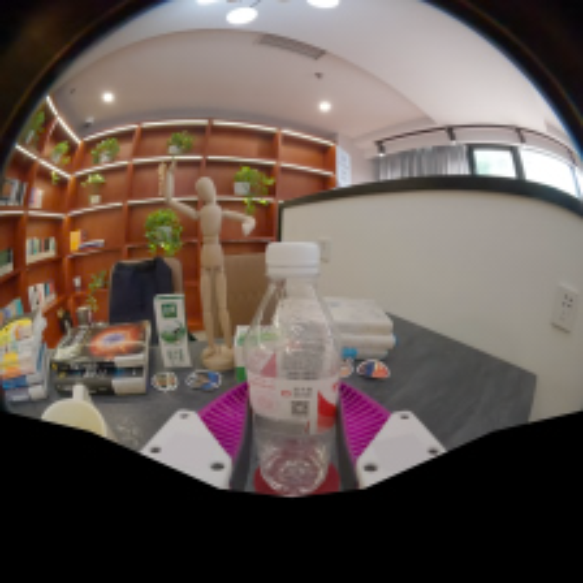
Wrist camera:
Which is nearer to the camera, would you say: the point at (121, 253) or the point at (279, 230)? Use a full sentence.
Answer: Between the point at (279, 230) and the point at (121, 253), the nearer to the camera turns out to be the point at (279, 230).
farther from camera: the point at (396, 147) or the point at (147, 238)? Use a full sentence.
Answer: Of the point at (396, 147) and the point at (147, 238), the more remote from the camera is the point at (396, 147).
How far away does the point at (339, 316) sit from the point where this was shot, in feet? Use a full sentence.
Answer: The camera sees the point at (339, 316) at a depth of 1.4 feet.
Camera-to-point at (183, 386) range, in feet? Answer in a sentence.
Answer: The distance between the camera and the point at (183, 386) comes out to 1.0 feet.
